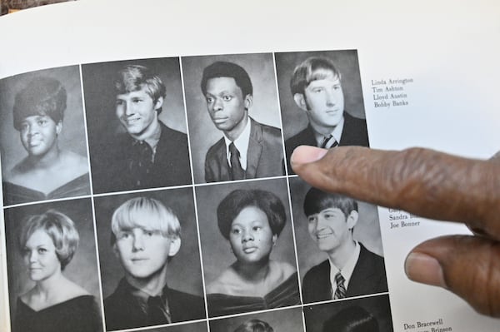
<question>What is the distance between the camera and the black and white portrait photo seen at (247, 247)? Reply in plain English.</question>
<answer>Relative to the camera, the black and white portrait photo seen at (247, 247) sits at a depth of 0.307 meters.</answer>
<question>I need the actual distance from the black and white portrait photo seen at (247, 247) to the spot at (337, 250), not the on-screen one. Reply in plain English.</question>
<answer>The real-world distance between the black and white portrait photo seen at (247, 247) and the spot at (337, 250) is approximately 0.034 meters.</answer>
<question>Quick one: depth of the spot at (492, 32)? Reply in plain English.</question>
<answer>In this image, the depth of the spot at (492, 32) is roughly 0.326 meters.</answer>
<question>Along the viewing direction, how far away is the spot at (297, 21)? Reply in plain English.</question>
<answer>Along the camera's viewing axis, the spot at (297, 21) is 0.317 meters out.</answer>
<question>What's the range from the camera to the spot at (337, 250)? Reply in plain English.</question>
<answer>The estimated depth of the spot at (337, 250) from the camera is 0.311 meters.</answer>
